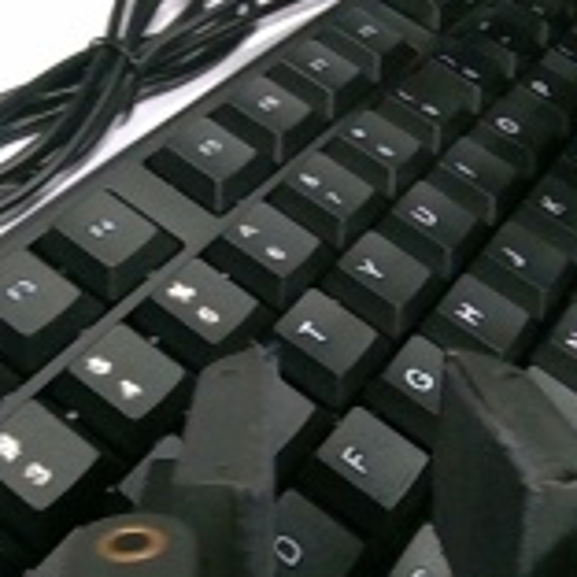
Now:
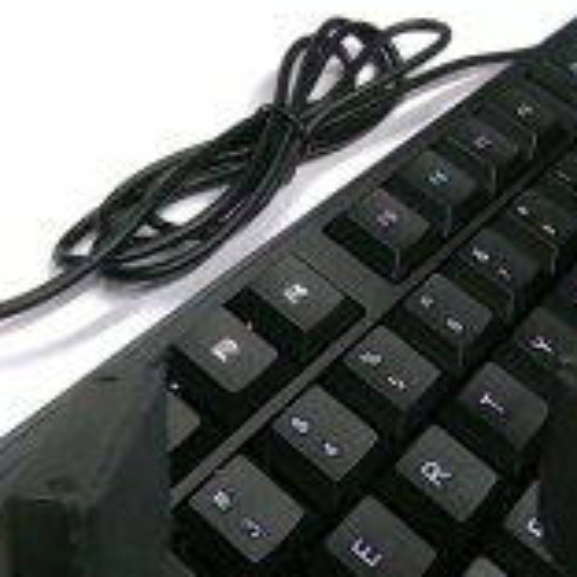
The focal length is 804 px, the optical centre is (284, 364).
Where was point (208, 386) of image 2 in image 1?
[1, 330]
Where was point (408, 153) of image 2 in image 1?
[241, 80]
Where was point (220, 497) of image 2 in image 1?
[7, 446]
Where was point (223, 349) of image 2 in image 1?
[19, 290]
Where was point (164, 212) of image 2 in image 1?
out of view
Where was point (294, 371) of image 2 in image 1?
[101, 311]
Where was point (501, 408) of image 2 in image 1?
[321, 336]
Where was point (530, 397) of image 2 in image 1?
[354, 323]
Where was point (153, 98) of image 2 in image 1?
out of view
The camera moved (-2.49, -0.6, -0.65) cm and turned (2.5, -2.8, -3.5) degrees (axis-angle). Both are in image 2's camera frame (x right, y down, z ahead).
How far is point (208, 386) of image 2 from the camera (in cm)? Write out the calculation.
In image 1: (1, 330)
Lens distortion: small
With the camera's turn undone = (1, 330) rotated by (-2.5, 2.8, 3.5) degrees = (46, 350)
Parallax in x = 46 - 208 = -162 px
Pixels from centre = 46 - 284 = -238 px
Depth = (focal length * move right - pixels from centre * move ahead) / parallax = (804 * (-2.49) - (-238) * (-0.65)) / (-162) = (-2001.96 - 154.7) / (-162) = -2156.66 / (-162) = 13.3 cm
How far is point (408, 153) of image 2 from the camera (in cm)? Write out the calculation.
In image 1: (241, 80)
Lens distortion: small
With the camera's turn undone = (241, 80) rotated by (-2.5, 2.8, 3.5) degrees = (297, 118)
Parallax in x = 297 - 408 = -111 px
Pixels from centre = 297 - 284 = 13 px
Depth = (focal length * move right - pixels from centre * move ahead) / parallax = (804 * (-2.49) - 13 * (-0.65)) / (-111) = (-2001.96 - (-8.45)) / (-111) = -1993.51 / (-111) = 18.0 cm
